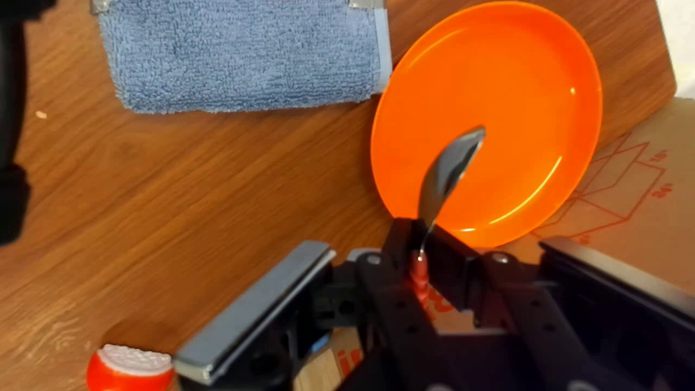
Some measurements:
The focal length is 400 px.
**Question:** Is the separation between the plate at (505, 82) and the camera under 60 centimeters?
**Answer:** Yep.

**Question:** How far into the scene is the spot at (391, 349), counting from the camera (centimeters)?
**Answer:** About 8.2 centimeters.

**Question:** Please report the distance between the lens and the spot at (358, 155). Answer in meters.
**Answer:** That's 0.292 meters.

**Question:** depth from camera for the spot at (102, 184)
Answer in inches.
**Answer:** Close to 10.2 inches.

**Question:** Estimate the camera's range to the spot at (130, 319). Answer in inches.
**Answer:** I'd say 11.8 inches.

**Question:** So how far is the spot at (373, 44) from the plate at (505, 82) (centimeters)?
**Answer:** That's roughly 11.5 centimeters.

